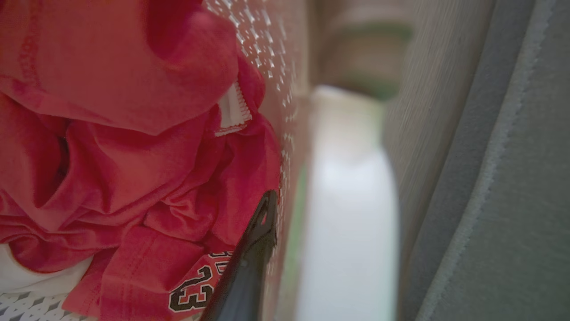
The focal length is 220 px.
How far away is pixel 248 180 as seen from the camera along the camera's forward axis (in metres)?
0.14

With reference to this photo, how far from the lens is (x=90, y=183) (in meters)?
0.12

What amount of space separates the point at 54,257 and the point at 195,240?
91 millimetres

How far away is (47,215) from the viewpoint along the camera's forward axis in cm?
11.9

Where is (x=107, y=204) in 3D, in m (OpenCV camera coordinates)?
(-0.106, 0.027, 0.129)

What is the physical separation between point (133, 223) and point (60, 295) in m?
0.07

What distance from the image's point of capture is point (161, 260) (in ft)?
0.47

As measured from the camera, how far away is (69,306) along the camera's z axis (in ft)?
0.45

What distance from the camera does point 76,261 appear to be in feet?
0.47

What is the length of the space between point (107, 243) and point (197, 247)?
0.06 metres

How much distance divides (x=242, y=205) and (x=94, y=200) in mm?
86

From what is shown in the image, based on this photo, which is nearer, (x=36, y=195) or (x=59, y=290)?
(x=36, y=195)

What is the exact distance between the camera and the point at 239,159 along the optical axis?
14.1 cm

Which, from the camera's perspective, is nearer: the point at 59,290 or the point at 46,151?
the point at 46,151

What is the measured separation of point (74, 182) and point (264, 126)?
0.11 meters

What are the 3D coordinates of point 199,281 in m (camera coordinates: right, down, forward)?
(-0.058, 0.084, 0.150)

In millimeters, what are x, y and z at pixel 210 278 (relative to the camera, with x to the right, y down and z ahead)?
(-51, 83, 151)

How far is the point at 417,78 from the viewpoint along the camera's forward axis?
0.17 m

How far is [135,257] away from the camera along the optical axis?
5.51 inches

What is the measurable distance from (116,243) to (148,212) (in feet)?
0.10
